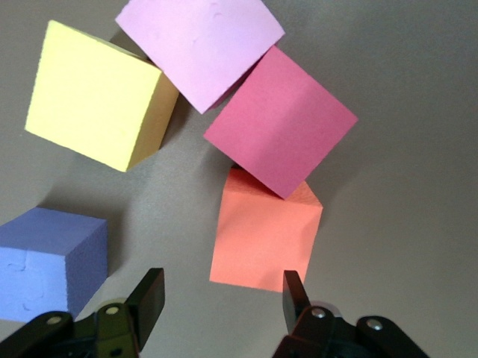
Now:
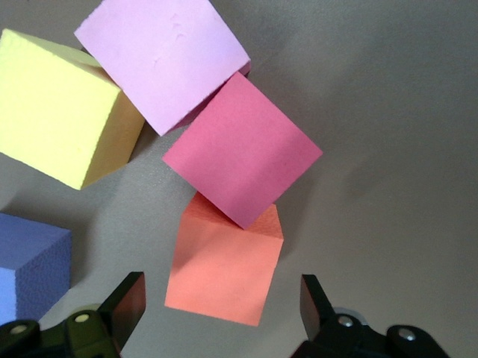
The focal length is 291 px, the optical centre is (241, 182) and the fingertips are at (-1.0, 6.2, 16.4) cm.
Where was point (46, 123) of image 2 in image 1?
[92, 108]
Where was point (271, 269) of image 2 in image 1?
[312, 237]
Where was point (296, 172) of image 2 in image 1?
[332, 140]
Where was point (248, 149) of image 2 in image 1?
[286, 120]
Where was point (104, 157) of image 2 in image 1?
[145, 140]
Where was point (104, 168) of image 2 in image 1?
[144, 152]
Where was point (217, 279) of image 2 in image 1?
[259, 250]
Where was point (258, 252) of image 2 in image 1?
[298, 221]
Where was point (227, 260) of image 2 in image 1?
[268, 232]
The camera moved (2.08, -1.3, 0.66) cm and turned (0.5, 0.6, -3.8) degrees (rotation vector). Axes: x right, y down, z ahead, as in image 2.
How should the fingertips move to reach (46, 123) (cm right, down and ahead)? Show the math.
Match in image 1: (92, 108)
Lens distortion: small
With the camera's turn undone = (92, 108) rotated by (-0.5, -0.6, 3.8) degrees = (94, 100)
Shift in x = 94 − 46 = 48 px
Pixels from centre = 94 − 241 = -147 px
Depth = (focal length × move right − pixels from centre × move ahead) / shift = (291 × 2.08 − (-147) × 0.66) / 48 = (605.28 − (-97.02)) / 48 = 702.3 / 48 = 14.6 cm
Right of the camera = (x − centre x) × depth / focal length = (46 − 241) × 14.6 / 291 = -9.8 cm
Down from the camera = (y − centre y) × depth / focal length = (123 − 182) × 14.6 / 291 = -3.0 cm
From the fingertips = (right, down, depth) − fingertips = (-9.8, -3.0, 14.6) − (-1.0, 6.2, 16.4) = (-8.8, -9.2, -1.8) cm
Is that point where the fingertips would close? no
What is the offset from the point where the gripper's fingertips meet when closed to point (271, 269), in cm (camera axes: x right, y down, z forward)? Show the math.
Match in image 1: (312, 237)
Lens distortion: small
With the camera's turn undone = (312, 237) rotated by (-0.5, -0.6, 3.8) degrees = (305, 244)
Shift in x = 305 − 271 = 34 px
Pixels from centre = 305 − 241 = 64 px
Depth = (focal length × move right − pixels from centre × move ahead) / shift = (291 × 2.08 − 64 × 0.66) / 34 = (605.28 − 42.24) / 34 = 563.04 / 34 = 16.6 cm
Right of the camera = (x − centre x) × depth / focal length = (271 − 241) × 16.6 / 291 = 1.7 cm
Down from the camera = (y − centre y) × depth / focal length = (269 − 182) × 16.6 / 291 = 5.0 cm
From the fingertips = (right, down, depth) − fingertips = (1.7, 5.0, 16.6) − (-1.0, 6.2, 16.4) = (2.7, -1.2, 0.2) cm
Is that point where the fingertips would close? maybe
